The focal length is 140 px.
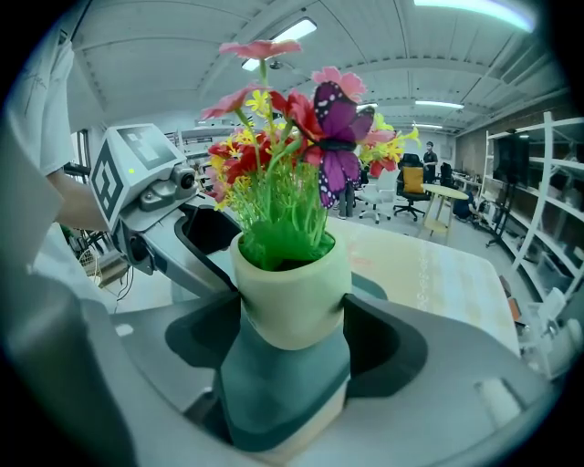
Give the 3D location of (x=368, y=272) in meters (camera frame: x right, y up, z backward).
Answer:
(0.130, -0.072, -0.213)

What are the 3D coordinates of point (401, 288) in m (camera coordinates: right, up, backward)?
(0.169, -0.090, -0.170)

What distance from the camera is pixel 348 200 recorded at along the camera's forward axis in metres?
2.225

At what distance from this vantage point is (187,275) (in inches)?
3.57

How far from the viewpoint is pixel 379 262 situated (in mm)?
231

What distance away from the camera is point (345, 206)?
2.203 meters

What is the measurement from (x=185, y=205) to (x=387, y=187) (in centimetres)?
260.1

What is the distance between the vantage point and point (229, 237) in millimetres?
173

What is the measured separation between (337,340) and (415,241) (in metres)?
0.305

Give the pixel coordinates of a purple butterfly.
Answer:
(337, 124)

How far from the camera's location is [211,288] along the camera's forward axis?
3.77 inches

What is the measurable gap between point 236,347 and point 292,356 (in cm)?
6.4

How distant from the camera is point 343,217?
7.439 feet

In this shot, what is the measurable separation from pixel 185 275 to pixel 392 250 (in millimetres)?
342

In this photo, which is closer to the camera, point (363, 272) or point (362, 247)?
point (363, 272)

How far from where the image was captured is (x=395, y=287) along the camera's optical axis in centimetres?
17.4
